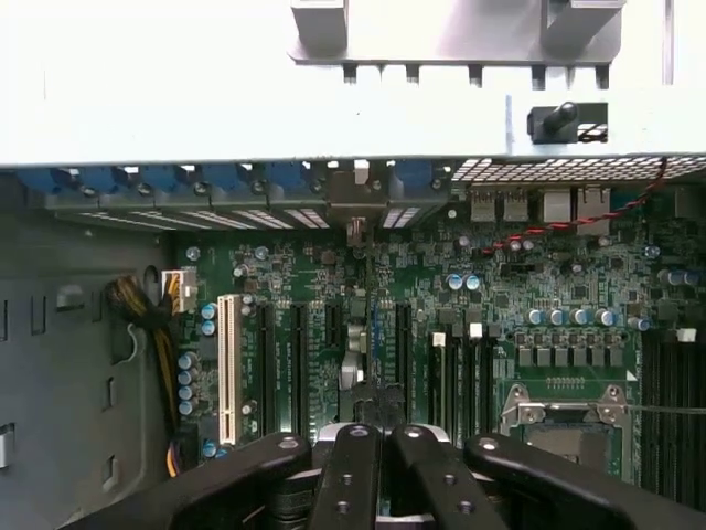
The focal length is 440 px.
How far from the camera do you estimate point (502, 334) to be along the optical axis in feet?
0.84

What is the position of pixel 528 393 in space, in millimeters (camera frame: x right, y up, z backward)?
(104, -72, -254)

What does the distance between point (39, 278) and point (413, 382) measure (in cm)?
19.1

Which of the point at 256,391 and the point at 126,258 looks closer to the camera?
the point at 126,258

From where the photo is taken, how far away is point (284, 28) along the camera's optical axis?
27.5cm

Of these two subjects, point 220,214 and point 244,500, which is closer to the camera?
point 244,500

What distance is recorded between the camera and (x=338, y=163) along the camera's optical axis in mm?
150

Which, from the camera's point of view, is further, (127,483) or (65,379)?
(127,483)

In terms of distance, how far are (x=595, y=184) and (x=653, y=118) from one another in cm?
12.5

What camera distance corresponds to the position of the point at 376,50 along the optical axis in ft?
0.89

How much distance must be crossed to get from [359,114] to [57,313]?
0.15m

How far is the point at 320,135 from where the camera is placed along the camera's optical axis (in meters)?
0.11

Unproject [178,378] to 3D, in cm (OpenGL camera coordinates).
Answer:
(-10.3, -6.4, -25.7)

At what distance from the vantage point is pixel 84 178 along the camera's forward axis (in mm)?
141

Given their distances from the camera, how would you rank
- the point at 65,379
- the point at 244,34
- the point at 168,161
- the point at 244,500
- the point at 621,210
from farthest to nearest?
the point at 244,34 > the point at 621,210 > the point at 65,379 > the point at 168,161 > the point at 244,500

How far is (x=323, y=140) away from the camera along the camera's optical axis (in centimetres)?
10.8

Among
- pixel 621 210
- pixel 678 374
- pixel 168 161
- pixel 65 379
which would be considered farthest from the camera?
pixel 678 374

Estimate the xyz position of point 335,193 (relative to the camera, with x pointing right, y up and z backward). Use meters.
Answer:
(-0.006, 0.026, -0.150)

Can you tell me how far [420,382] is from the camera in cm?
25.6

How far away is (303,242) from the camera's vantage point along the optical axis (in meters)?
0.26

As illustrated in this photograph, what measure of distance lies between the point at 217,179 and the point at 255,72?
167mm

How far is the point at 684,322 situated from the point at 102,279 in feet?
1.03

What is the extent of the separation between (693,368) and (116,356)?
317mm
